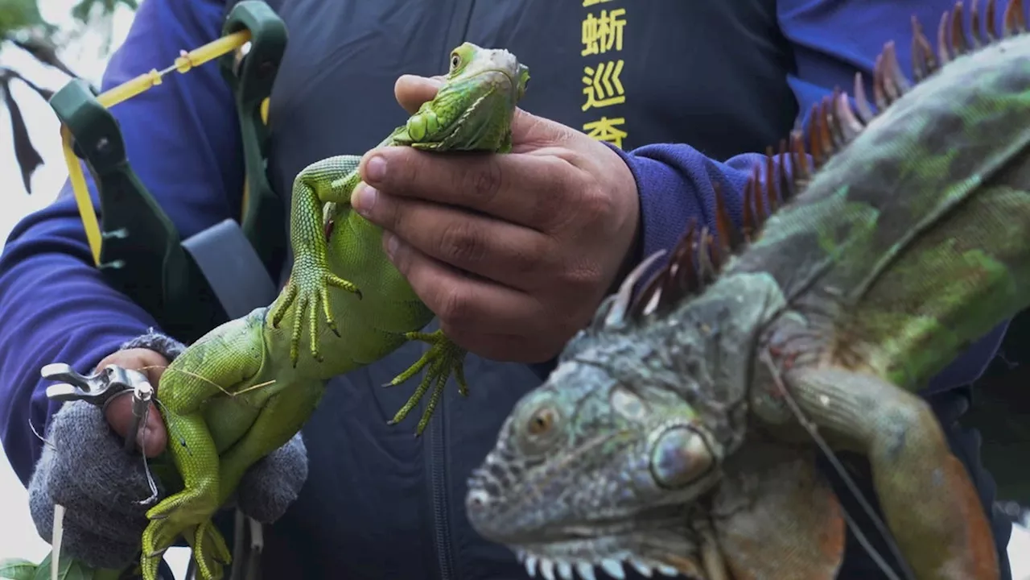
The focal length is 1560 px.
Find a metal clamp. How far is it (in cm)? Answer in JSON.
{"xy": [102, 390], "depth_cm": 71.4}
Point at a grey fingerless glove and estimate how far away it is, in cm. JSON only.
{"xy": [125, 483], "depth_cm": 75.4}
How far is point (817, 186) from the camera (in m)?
0.498
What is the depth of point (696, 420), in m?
0.479
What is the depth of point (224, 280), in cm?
82.1
